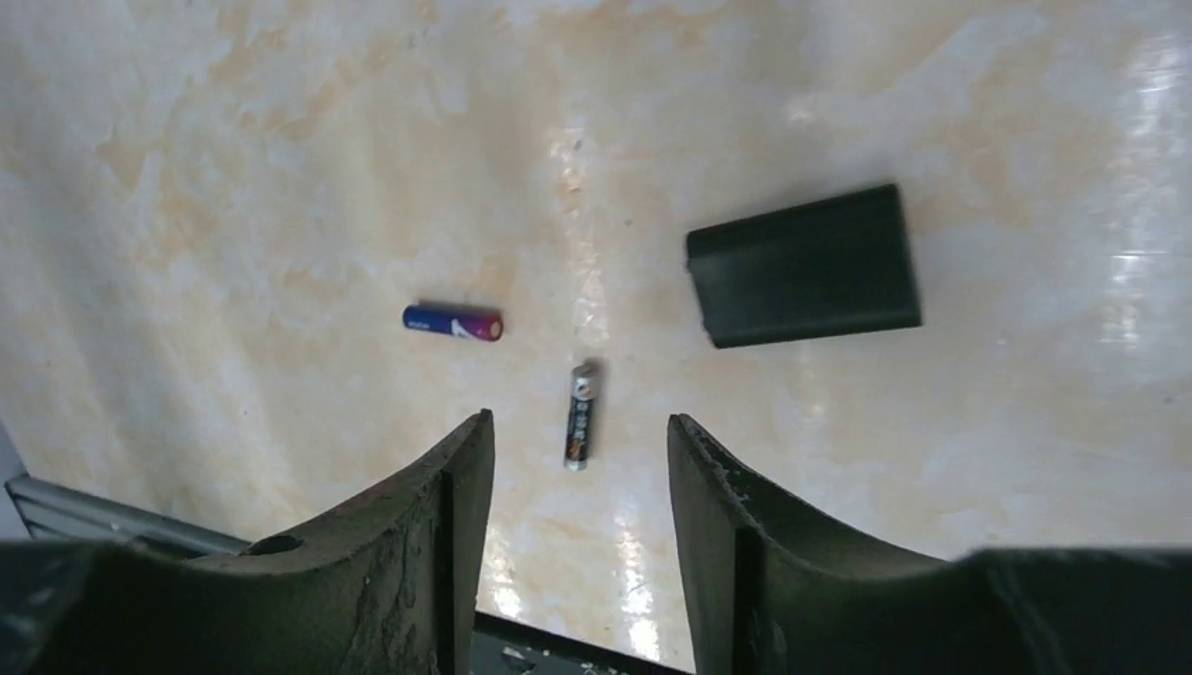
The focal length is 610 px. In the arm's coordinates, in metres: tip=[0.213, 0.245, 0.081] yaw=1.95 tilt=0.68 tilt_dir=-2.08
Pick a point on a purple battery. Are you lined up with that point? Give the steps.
Purple battery: pixel (474, 324)
Where the gripper would land, going straight down: (677, 338)
Error right in the image ~ -0.079 m
Error up in the image ~ -0.005 m, ignoring height (the point only appears above the landing spot because of the viewpoint)
Image right, in the arm's axes = (cos(yaw), sin(yaw)) = (cos(1.95), sin(1.95)) = (-0.370, 0.929)
Image up, in the arm's axes = (-sin(yaw), cos(yaw)) = (-0.929, -0.370)
Move = error right * image right + error up * image up = -0.079 * (-0.370, 0.929) + (-0.005) * (-0.929, -0.370) = (0.034, -0.072) m
Goal = tip + move = (0.213, 0.245) + (0.034, -0.072) = (0.247, 0.173) m
Distance to move = sqrt(0.034**2 + (-0.072)**2) = 0.080 m
Lined up (within 0.02 m)? 0.080 >= 0.02, so no
